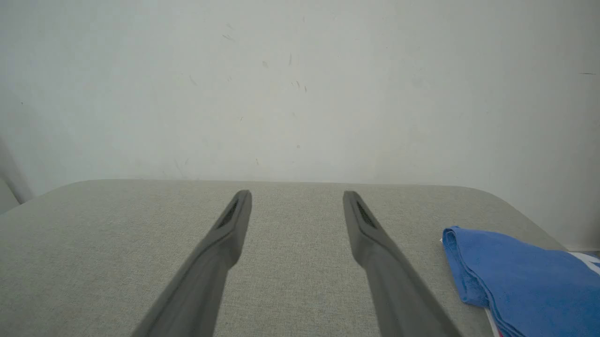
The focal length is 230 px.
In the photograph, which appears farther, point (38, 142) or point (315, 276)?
point (38, 142)

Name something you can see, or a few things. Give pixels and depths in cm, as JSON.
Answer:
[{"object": "shirt", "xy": [525, 276], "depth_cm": 21.4}]

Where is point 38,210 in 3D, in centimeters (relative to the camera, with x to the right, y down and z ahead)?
(-53.4, 8.9, 45.2)

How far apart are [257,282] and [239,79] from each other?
0.486m

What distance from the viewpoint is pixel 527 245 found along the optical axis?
258 millimetres

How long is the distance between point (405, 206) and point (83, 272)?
48.2 cm

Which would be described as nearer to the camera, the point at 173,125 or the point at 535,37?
the point at 535,37

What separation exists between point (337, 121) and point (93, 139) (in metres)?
0.770

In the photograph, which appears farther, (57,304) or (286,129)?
(286,129)

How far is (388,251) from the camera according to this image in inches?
2.95

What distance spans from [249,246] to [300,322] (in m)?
0.124

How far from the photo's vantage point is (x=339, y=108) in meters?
0.579

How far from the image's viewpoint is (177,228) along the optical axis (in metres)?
0.364

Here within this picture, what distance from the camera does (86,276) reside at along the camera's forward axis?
281mm

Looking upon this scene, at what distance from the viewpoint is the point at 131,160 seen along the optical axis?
0.741 metres

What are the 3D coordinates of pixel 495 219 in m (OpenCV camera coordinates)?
(0.321, 0.084, 0.366)

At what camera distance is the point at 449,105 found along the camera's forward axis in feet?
1.774

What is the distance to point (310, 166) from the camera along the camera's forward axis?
660 mm
